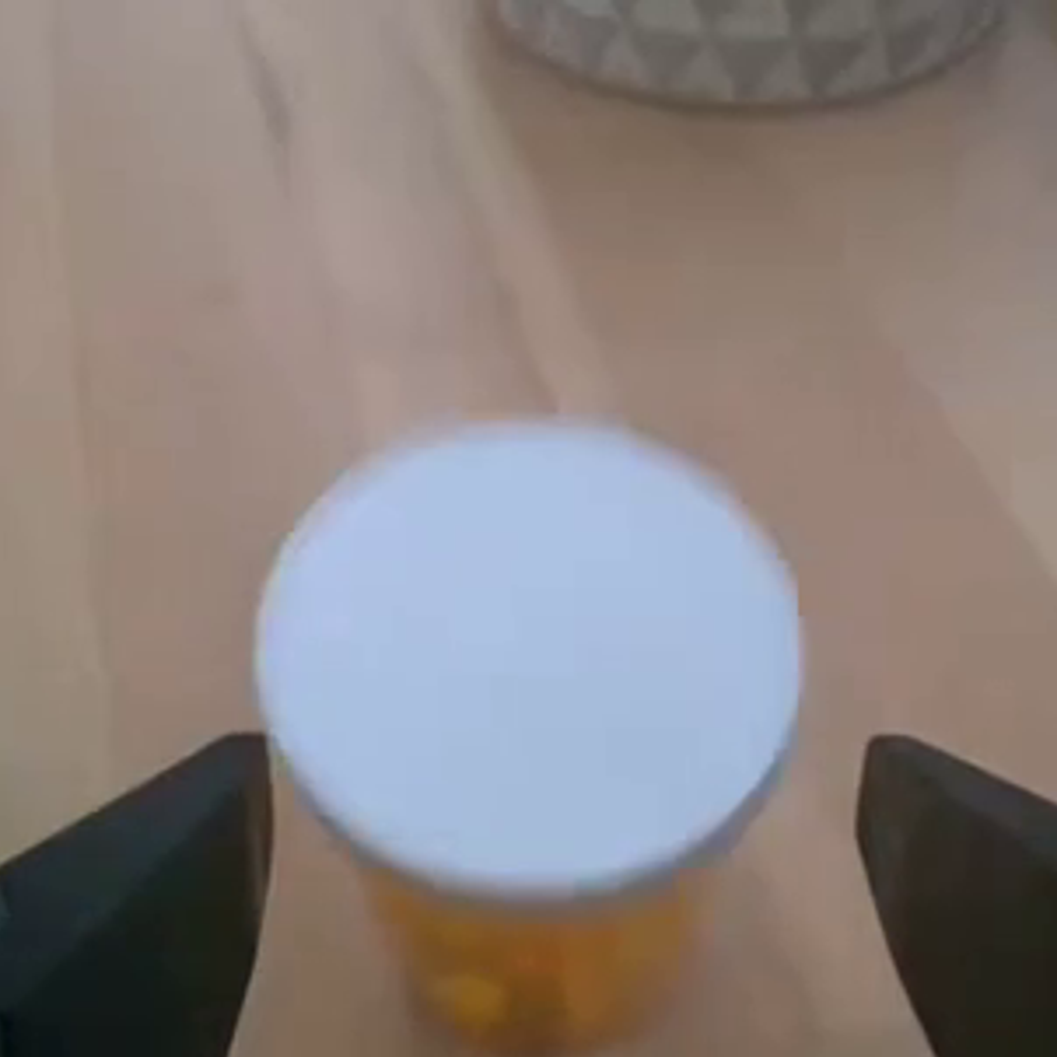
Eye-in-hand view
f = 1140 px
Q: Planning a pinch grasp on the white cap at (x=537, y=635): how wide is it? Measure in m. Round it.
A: roughly 0.04 meters
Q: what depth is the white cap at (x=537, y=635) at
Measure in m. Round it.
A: That's 0.09 meters.
